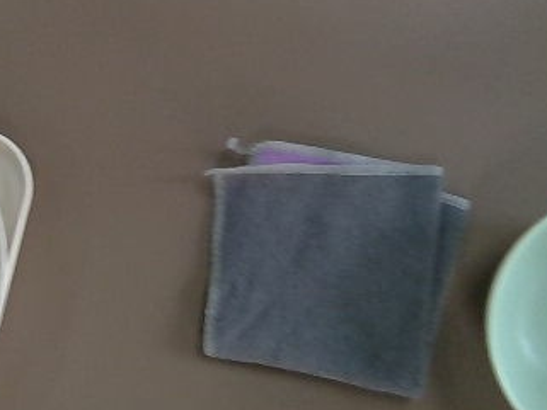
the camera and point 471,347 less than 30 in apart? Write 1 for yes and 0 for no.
1

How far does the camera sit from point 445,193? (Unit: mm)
464 mm

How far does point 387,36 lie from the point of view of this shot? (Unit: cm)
46.5 cm

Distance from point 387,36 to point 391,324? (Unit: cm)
16.6 cm

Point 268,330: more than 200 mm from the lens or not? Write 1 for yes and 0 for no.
1

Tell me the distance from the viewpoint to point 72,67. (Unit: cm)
45.9 cm

